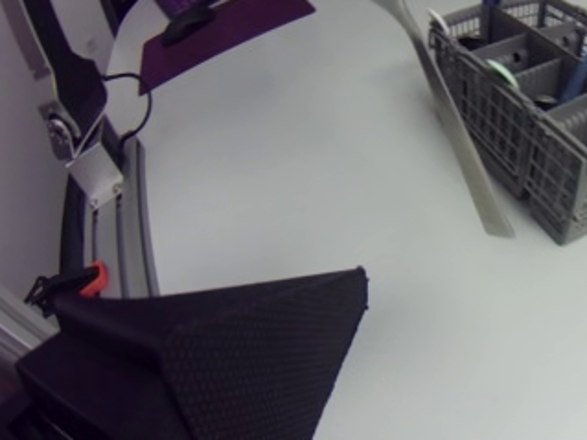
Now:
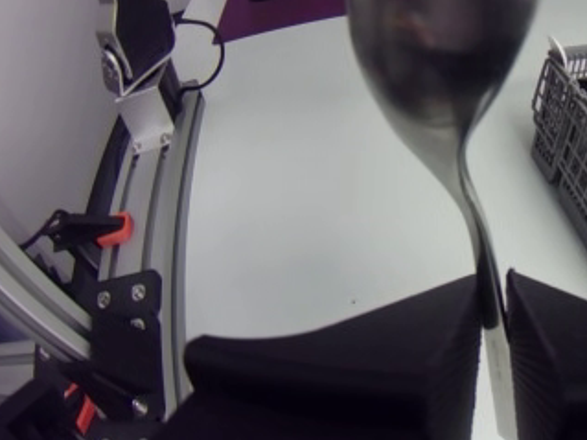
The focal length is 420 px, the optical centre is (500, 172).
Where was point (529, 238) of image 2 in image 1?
[450, 190]
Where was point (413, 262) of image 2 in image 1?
[353, 234]
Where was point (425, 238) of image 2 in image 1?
[360, 212]
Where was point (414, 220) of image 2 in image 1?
[347, 198]
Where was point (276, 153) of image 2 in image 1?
[217, 175]
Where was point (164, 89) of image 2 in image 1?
[106, 143]
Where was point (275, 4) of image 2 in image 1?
[187, 44]
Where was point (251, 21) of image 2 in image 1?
[169, 64]
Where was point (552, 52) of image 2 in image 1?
[433, 22]
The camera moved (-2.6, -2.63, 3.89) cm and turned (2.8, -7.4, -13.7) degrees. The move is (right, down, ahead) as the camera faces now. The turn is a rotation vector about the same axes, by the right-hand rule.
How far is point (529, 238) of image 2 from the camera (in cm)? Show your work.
Match in image 1: (450, 190)
Lens distortion: small
Corrected for the turn = (450, 190) rotated by (-2.8, 7.4, 13.7) degrees = (499, 204)
Disparity in y = 204 - 238 = -34 px
Pixels from centre = 204 - 172 = 32 px
Depth = (focal length * move down - pixels from centre * move ahead) / disparity = (420 * (-2.63) - 32 * 3.89) / (-34) = (-1104.6 - 124.48) / (-34) = -1229.08 / (-34) = 36.1 cm
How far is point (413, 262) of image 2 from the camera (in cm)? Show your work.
Match in image 1: (353, 234)
Lens distortion: too large to triangulate
Depth by eye ~ 32.6 cm
